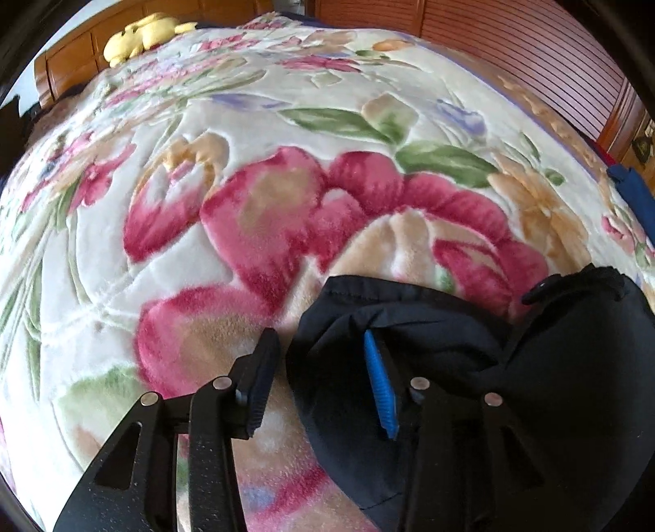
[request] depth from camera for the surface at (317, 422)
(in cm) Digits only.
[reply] 8.8
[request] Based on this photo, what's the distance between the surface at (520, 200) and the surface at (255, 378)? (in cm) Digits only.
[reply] 23.5
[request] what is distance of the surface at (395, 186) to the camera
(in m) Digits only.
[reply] 0.156
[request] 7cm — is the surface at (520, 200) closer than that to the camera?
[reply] no
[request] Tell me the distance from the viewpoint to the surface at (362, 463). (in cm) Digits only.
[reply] 7.6
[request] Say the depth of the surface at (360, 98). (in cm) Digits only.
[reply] 21.7
